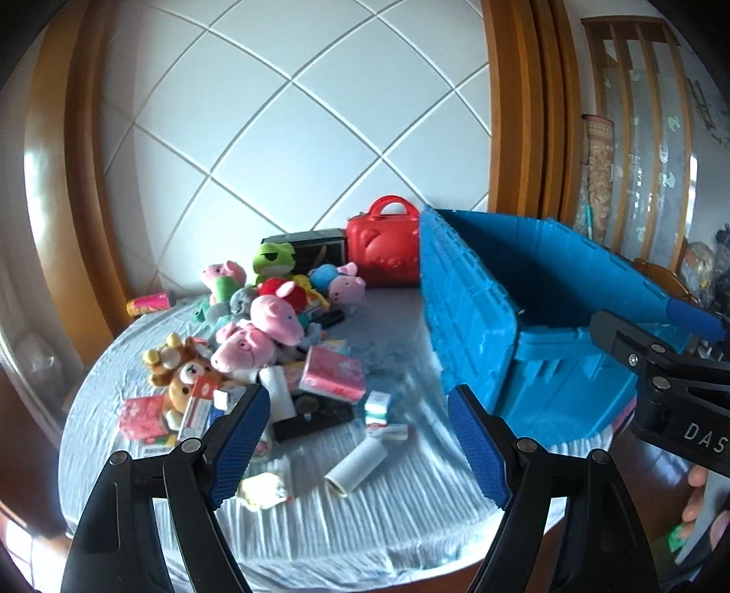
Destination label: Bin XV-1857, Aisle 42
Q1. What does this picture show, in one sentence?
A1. It shows gripper fingers in front of a table with a heap of plush toys and assorted small items beside an open blue crate.

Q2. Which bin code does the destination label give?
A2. XV-1857

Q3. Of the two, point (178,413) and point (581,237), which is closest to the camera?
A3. point (178,413)

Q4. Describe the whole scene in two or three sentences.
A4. A pile of plush toys, boxes, white rolls and other small items sits on a rounded table covered with a shiny, silvery cloth. A red case stands behind the pile, and a large open blue plastic crate is on the right. Dark gripper fingers with blue pads reach in from the bottom and right, in front of a pale wall with a diamond pattern and wooden trim.

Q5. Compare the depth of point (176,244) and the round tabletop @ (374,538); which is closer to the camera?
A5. round tabletop @ (374,538)

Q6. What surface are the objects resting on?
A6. A rounded table covered with a shiny, silvery cloth.

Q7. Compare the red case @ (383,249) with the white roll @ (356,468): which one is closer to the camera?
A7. white roll

